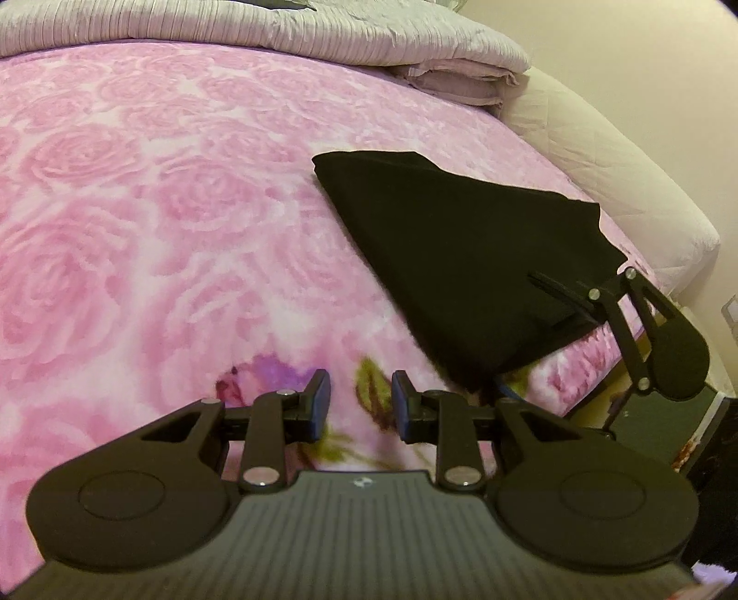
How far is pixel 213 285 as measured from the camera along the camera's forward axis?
0.174 meters

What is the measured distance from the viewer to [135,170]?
0.210 m

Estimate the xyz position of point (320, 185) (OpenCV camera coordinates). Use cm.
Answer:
(-4.0, -9.6, 28.3)

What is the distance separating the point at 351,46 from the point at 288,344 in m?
0.786

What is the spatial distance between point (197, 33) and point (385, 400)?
74.6 centimetres

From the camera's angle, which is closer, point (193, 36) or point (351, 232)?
point (351, 232)

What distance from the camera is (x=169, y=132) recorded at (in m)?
0.266

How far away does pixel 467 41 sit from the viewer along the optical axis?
74.6 cm

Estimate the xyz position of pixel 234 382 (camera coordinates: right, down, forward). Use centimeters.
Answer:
(-6.0, 3.8, 14.5)

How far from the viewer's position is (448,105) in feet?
2.749

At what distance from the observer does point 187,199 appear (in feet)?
0.693

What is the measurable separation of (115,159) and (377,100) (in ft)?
1.688

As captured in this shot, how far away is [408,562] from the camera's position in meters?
0.040

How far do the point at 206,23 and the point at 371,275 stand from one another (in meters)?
0.670

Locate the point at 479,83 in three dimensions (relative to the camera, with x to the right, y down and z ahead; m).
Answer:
(0.369, -0.713, 0.948)

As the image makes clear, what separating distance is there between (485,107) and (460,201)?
99.5cm

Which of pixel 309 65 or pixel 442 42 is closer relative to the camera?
pixel 309 65

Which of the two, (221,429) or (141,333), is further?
(141,333)

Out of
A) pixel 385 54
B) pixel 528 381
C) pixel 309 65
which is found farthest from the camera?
pixel 385 54

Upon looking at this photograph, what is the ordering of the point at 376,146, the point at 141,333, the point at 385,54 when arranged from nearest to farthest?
the point at 141,333 < the point at 376,146 < the point at 385,54

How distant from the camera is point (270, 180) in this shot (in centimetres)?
26.2

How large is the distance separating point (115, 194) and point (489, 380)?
27.6cm

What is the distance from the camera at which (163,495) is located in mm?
47
